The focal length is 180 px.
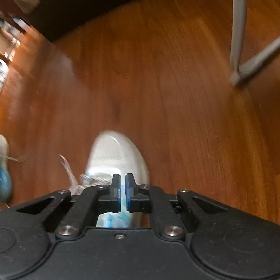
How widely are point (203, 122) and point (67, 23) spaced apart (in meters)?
0.648

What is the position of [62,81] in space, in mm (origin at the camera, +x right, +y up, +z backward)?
(-240, 186, -507)

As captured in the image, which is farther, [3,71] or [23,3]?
[3,71]

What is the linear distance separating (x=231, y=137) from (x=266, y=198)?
126mm

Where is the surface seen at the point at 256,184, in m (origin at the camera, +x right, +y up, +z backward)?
(0.197, -0.074, -0.250)

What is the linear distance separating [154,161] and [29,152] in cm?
38.6

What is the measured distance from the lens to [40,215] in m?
0.062

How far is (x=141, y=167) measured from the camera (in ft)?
1.001

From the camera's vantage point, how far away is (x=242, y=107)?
29.5 cm

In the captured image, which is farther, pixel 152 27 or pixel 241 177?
pixel 152 27

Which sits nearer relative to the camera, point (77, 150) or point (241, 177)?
point (241, 177)

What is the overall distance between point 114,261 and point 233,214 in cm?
5.2

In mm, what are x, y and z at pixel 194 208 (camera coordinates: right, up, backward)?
(26, -31, -76)

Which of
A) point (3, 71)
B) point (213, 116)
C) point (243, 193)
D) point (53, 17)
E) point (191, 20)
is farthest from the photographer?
point (3, 71)

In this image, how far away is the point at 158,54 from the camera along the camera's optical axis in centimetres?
40.1

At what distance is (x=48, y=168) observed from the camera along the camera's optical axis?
16.50 inches

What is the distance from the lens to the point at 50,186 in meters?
0.399

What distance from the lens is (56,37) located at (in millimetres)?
627

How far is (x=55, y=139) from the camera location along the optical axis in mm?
439

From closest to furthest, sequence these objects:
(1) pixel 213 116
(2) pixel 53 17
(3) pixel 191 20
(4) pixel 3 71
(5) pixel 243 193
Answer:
1. (5) pixel 243 193
2. (1) pixel 213 116
3. (3) pixel 191 20
4. (2) pixel 53 17
5. (4) pixel 3 71

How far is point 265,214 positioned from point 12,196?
653mm

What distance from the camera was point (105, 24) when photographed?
53.1cm

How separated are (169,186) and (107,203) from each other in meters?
0.226
